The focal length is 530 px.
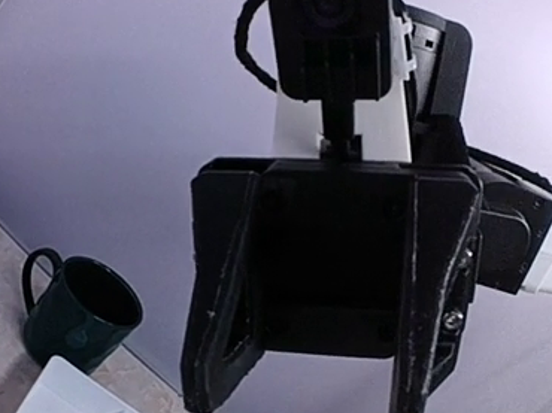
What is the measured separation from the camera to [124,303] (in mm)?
485

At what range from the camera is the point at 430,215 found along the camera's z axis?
143 millimetres

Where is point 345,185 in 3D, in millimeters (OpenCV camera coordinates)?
(21, -6, 162)

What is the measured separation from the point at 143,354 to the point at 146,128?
0.936 feet

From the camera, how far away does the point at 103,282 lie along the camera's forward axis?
0.485 metres

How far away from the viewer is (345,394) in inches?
24.79

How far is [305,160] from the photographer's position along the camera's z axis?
0.187 m

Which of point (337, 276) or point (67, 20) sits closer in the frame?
point (337, 276)

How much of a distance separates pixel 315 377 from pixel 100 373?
268 mm

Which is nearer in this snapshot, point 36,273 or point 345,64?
point 345,64

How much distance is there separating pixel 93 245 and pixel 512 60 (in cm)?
54.6

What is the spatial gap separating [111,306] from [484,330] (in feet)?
1.416

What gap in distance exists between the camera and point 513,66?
0.542 m

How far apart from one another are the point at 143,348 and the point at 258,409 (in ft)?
0.551

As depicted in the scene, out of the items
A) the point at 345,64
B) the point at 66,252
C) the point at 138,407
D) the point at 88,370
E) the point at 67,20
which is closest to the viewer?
the point at 345,64

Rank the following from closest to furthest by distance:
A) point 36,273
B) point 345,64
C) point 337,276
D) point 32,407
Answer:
point 345,64
point 337,276
point 32,407
point 36,273

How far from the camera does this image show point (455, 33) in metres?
0.240

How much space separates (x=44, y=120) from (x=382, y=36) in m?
0.569

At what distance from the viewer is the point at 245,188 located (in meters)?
0.154

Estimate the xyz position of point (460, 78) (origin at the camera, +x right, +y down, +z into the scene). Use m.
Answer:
(0.093, -0.064, 0.248)

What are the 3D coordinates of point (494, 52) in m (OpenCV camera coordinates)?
(0.247, -0.171, 0.542)

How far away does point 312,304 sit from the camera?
0.173m

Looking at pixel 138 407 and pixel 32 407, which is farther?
pixel 138 407
